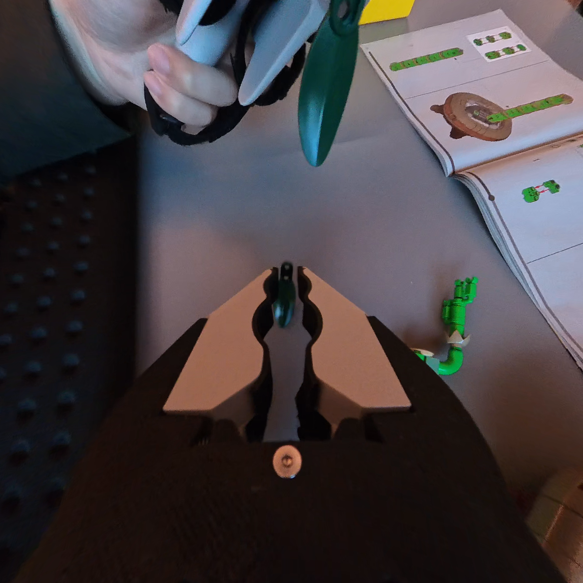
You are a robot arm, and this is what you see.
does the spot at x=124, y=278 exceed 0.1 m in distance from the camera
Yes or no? yes
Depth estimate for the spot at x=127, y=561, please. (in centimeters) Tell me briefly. The spot at x=127, y=561 has a depth from the camera of 3.8 cm.
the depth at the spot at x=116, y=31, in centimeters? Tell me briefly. The distance between the lens and the spot at x=116, y=31 is 13.3 cm.
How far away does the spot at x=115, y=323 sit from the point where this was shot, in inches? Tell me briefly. The spot at x=115, y=323 is at a depth of 6.5 in.
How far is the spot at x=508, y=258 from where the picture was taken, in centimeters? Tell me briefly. The z-distance from the camera to the spot at x=508, y=258 is 18.6 cm.
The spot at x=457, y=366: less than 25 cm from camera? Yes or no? yes
